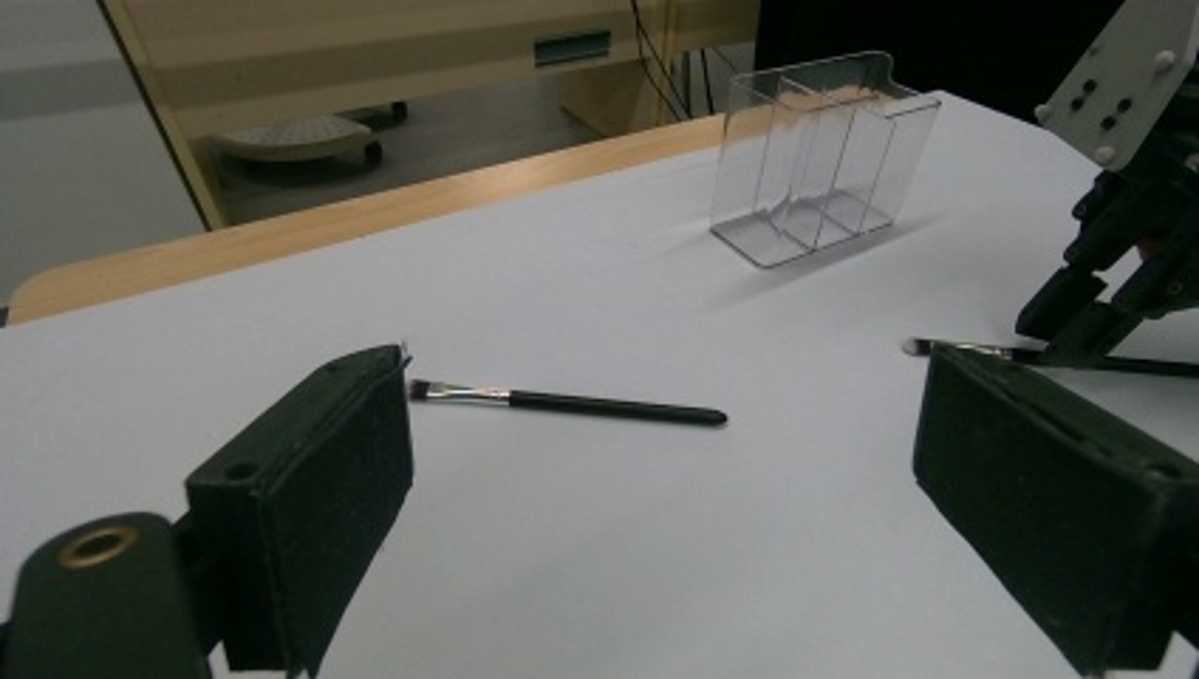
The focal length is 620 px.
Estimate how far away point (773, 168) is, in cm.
35.2
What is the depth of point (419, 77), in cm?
139.7
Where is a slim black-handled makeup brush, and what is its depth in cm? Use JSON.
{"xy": [422, 389], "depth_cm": 30.0}
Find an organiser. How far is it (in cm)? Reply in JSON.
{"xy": [827, 125], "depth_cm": 33.6}
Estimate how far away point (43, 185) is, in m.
1.112
